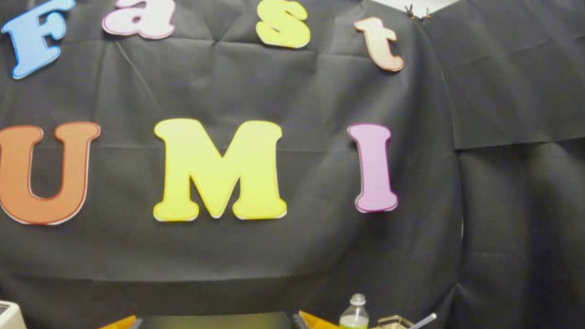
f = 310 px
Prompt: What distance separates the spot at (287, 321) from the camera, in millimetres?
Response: 451 millimetres

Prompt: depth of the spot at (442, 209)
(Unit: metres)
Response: 1.030 metres

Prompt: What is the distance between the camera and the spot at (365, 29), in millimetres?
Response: 1181 millimetres

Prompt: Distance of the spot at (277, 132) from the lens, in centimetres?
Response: 87.9 centimetres

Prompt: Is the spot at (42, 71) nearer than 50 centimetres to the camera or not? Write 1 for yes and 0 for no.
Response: 0

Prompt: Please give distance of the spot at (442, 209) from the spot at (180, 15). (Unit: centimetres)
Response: 118.7 centimetres

